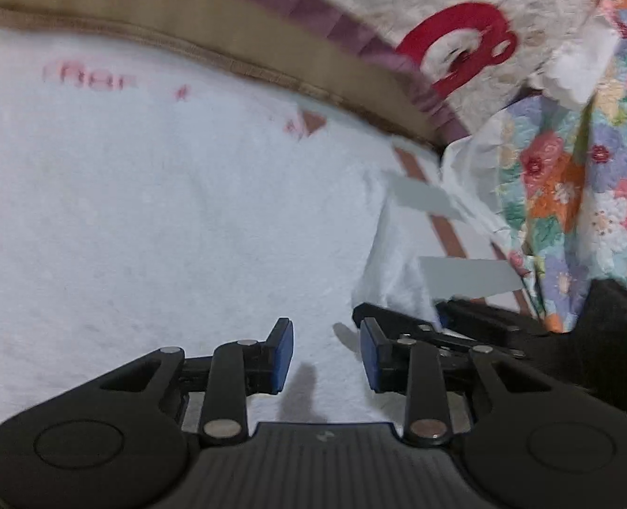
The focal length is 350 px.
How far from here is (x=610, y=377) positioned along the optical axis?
14.4 cm

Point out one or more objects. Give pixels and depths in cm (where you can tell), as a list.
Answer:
- tan band [235, 35]
- white garment [131, 218]: 19.7 cm

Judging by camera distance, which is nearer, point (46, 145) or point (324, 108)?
point (46, 145)

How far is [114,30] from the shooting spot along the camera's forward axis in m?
0.27

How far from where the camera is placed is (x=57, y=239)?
15.8 cm

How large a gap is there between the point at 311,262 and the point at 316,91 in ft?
0.94

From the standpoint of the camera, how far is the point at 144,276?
18.5 centimetres

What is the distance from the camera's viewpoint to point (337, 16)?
0.35 m

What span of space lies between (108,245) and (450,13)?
46.6cm

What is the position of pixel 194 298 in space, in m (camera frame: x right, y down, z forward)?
(-0.070, 0.026, 0.201)

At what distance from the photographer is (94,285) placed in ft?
0.53

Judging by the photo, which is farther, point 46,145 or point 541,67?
point 541,67

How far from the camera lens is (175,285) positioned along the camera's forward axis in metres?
0.20

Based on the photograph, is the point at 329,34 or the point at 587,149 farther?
the point at 587,149

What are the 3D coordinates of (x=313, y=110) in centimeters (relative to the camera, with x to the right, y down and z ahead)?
(-0.1, -18.4, 42.4)

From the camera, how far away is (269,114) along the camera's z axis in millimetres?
357

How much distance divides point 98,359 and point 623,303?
0.983 feet

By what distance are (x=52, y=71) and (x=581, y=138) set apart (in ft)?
2.92
